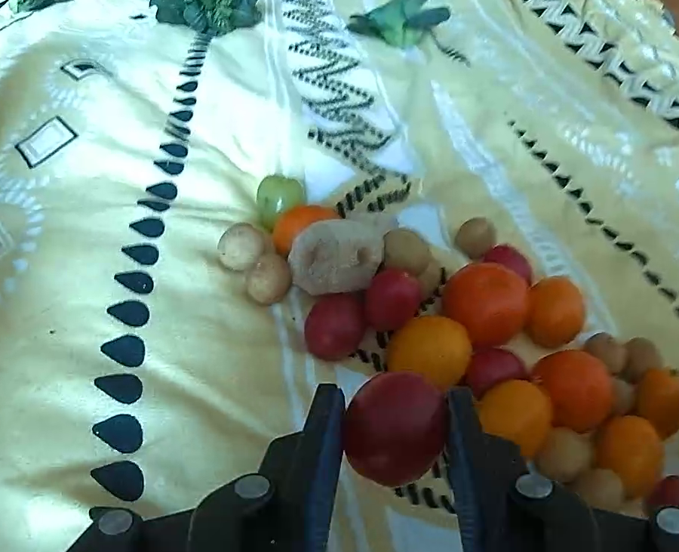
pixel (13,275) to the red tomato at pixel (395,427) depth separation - 70 millimetres
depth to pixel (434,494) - 160 millimetres
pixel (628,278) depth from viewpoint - 268 millimetres
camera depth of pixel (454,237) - 267 millimetres
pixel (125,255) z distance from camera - 203 millimetres
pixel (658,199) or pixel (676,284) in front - pixel (676,284)
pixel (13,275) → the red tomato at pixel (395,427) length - 182 millimetres
